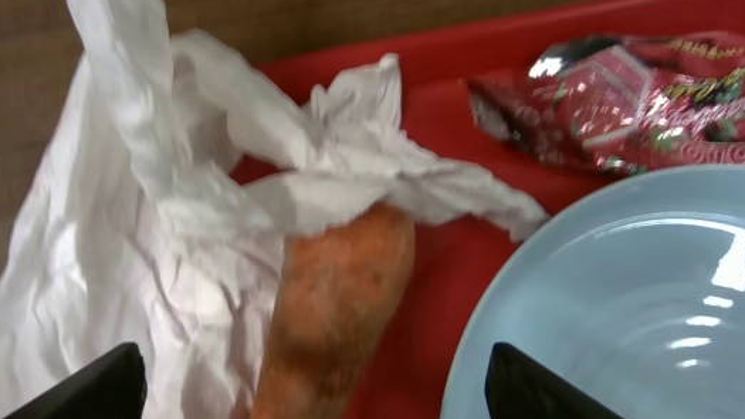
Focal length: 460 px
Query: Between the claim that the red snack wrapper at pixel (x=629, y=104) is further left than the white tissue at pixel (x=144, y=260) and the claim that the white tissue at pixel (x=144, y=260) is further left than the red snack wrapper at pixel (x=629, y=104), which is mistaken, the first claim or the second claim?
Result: the first claim
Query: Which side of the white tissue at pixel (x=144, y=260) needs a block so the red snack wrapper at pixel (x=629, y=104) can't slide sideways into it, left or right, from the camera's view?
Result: right
